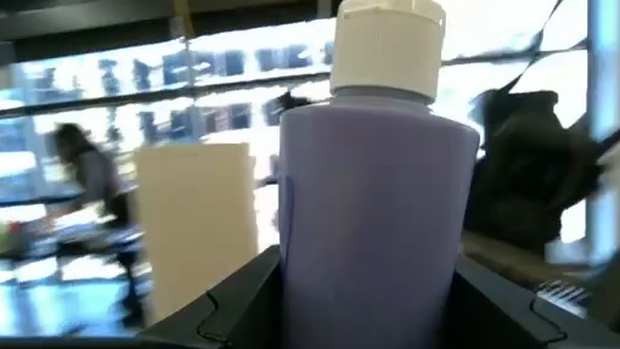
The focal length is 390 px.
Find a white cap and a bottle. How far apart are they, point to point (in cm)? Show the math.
White cap: at (389, 39), depth ≈ 7.9 cm
Bottle: at (378, 158), depth ≈ 7.5 cm
Difference across the image ≈ 2.5 cm
Depth difference = 7.9 − 7.5 = 0.4 cm
Straight-line distance = √(difference across the image² + depth difference²) = √(2.5² + 0.4²) = 2.5 cm
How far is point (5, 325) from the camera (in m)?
2.872
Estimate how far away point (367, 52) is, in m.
0.081
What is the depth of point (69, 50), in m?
3.217
